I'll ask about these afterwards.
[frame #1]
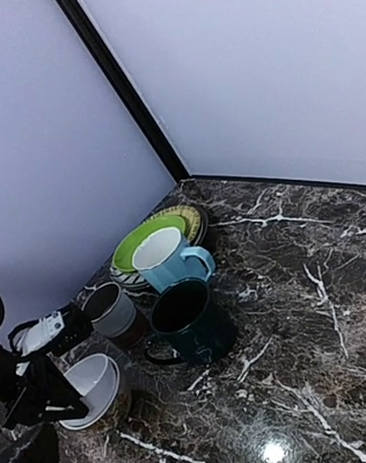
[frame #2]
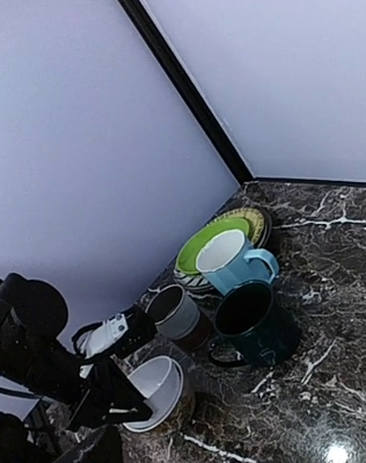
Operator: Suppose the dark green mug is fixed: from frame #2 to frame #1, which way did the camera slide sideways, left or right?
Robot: right
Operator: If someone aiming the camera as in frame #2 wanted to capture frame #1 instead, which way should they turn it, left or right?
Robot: right
